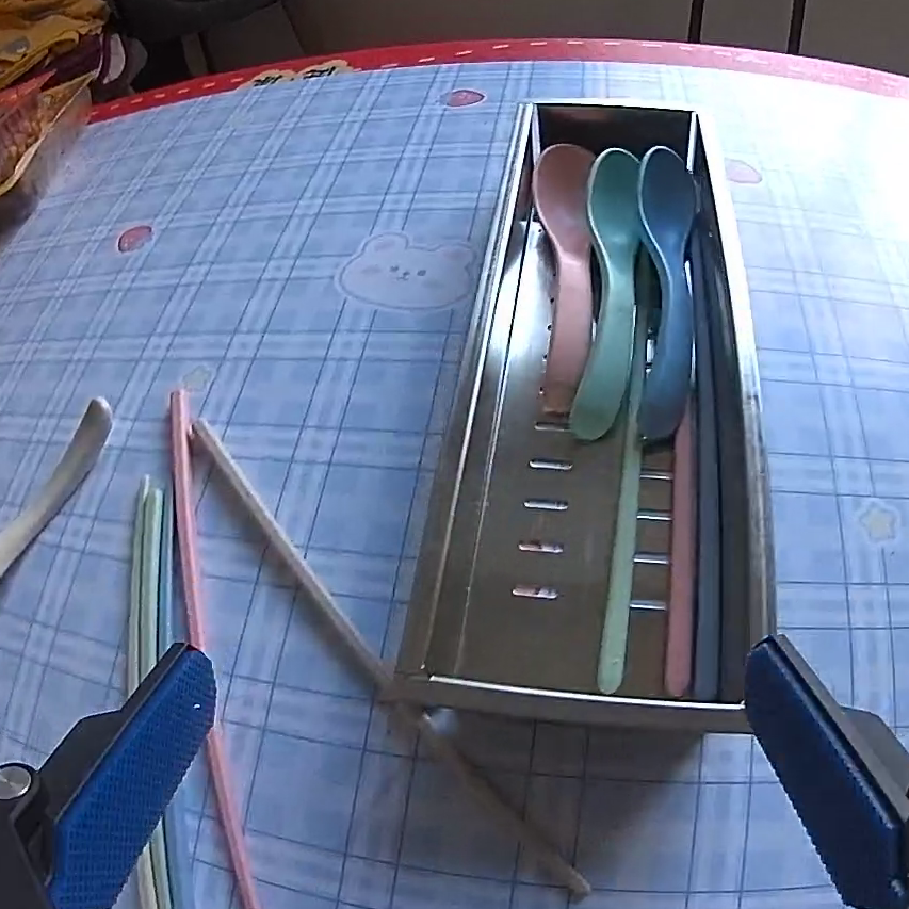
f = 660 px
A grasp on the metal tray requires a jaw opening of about 9.5 cm.
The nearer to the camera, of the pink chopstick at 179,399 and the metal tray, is the metal tray.
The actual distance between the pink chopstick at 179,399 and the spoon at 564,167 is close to 20.9 cm.
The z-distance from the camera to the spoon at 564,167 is 29.4 cm.
